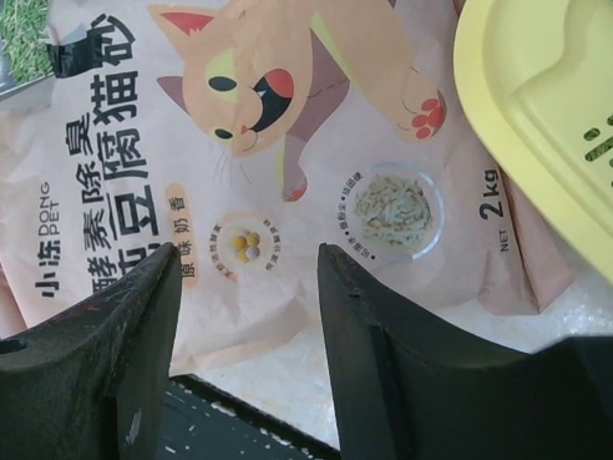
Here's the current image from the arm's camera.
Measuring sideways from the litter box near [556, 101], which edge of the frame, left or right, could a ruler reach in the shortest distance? right
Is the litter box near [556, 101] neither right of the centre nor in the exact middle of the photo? no
